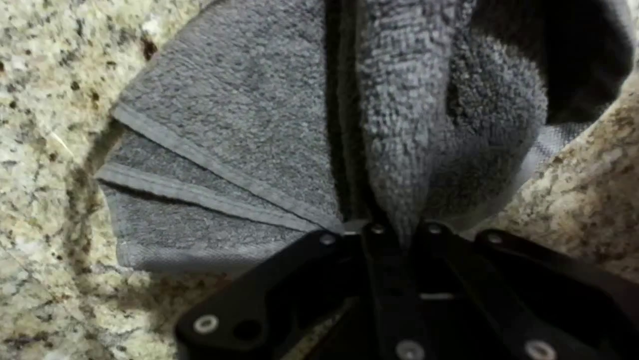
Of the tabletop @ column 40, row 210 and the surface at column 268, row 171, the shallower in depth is the surface at column 268, row 171.
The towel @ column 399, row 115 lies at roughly 0.13 metres from the camera.
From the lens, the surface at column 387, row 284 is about 0.09 metres away.
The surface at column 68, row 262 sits 0.24 metres from the camera.
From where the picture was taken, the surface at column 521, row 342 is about 0.07 metres away.
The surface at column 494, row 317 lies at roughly 0.08 metres from the camera.
